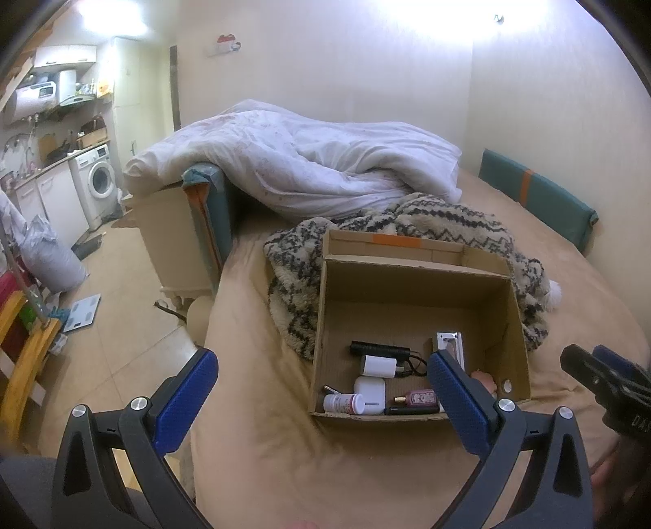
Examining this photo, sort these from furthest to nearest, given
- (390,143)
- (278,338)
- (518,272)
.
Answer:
(390,143) > (518,272) > (278,338)

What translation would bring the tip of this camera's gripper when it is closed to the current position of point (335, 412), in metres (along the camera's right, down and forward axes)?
(0.015, 0.135, 0.152)

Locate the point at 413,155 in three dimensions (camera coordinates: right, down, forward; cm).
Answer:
(29.0, -39.0, 70.3)

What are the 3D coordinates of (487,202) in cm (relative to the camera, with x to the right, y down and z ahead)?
(81.4, -36.6, 100.9)

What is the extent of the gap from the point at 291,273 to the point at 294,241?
9.6 centimetres

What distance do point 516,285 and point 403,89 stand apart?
1.62 m

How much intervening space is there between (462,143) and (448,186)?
4.242ft

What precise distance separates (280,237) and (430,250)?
0.33m

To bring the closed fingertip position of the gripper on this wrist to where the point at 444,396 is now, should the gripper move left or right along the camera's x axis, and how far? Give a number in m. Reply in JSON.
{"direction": "right", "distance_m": 0.050}

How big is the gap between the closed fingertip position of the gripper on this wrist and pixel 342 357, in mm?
232

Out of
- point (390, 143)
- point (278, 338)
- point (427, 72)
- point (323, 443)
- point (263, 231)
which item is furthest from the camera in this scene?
point (427, 72)

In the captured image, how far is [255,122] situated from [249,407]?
88.0cm

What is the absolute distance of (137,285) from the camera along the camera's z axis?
45.44 inches

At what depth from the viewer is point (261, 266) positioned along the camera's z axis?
1.750 feet

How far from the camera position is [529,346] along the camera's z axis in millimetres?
304

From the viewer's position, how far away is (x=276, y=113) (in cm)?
116.9

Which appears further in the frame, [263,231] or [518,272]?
[263,231]

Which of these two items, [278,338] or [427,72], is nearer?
[278,338]

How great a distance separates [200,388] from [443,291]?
13.77 inches

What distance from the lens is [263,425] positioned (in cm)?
27.7

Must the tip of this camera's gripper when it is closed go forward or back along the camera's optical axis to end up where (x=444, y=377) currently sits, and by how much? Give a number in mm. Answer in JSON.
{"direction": "back", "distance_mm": 42}

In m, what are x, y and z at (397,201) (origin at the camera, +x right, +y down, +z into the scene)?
(0.222, -0.226, 0.705)

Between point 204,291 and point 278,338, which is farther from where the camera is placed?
point 204,291

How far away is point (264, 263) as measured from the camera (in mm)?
544

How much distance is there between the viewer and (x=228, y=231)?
57.5 cm

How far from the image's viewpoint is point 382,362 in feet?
1.00

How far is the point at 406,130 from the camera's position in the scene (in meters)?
1.15
